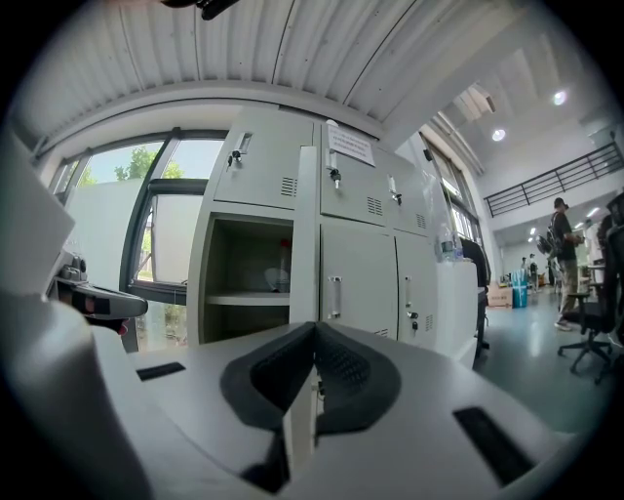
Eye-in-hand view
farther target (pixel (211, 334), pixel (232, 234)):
Pixel (232, 234)
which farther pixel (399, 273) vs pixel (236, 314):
Pixel (236, 314)
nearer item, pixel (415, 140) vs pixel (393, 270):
Pixel (393, 270)
